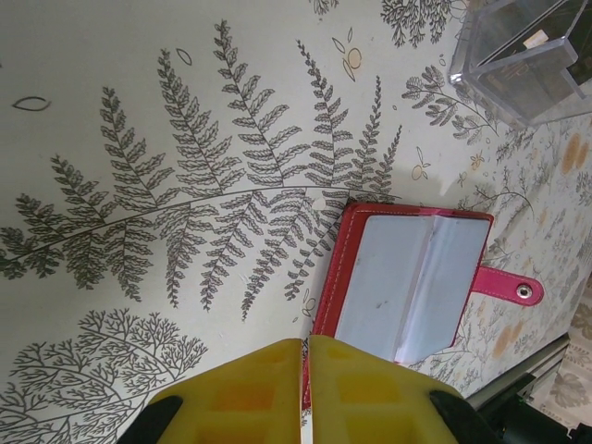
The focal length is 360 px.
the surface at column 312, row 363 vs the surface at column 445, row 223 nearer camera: the surface at column 312, row 363
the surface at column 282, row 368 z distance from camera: 7.3 cm
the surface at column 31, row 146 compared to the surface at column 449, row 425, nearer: the surface at column 449, row 425
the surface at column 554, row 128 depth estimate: 29.8 cm
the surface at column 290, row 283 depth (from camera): 15.2 cm
